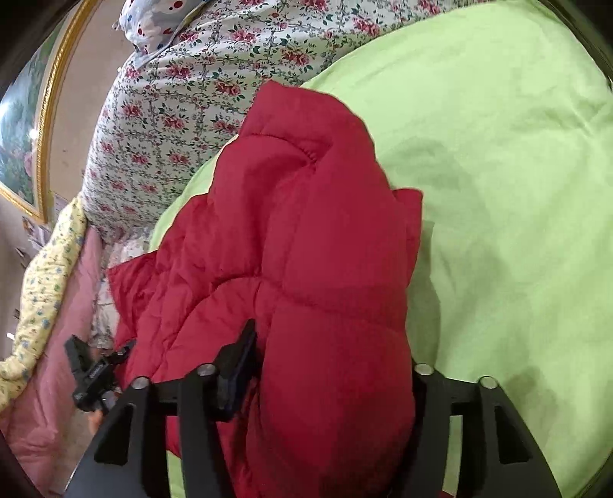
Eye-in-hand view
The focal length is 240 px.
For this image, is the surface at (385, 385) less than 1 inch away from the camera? no
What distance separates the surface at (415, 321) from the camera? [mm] 132 millimetres
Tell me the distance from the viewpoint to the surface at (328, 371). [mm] 71 millimetres
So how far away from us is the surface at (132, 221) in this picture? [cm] 63.3 centimetres
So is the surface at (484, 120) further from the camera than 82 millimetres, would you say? yes
